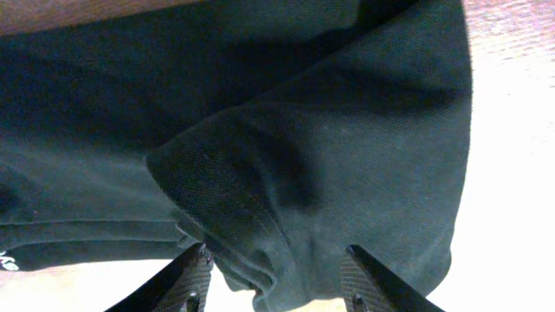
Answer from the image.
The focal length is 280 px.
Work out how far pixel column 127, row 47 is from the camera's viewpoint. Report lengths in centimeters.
About 13.2 centimeters

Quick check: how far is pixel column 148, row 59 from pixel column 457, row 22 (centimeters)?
About 13.5 centimeters

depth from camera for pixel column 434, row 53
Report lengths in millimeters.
About 116 millimeters

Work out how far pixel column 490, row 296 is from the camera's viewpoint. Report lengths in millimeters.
About 187 millimeters

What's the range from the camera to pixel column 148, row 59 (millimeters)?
About 134 millimeters

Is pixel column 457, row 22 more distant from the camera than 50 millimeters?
Yes

